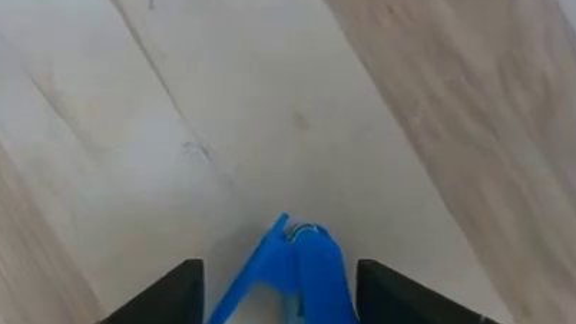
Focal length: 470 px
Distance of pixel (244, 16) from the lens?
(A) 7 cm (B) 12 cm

B

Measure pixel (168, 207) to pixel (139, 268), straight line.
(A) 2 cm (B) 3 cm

A

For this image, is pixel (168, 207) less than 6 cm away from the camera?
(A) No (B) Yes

A

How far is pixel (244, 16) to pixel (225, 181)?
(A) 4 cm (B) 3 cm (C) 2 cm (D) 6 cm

A

